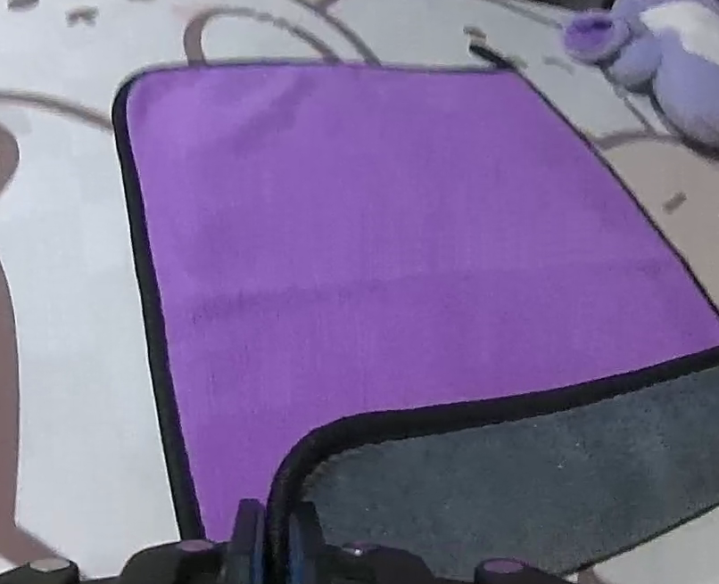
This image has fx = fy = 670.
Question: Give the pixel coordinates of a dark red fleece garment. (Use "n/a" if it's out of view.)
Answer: n/a

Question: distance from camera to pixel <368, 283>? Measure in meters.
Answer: 0.28

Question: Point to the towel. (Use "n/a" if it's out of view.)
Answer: <395, 210>

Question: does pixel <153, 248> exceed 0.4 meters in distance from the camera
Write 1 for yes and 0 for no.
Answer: 0

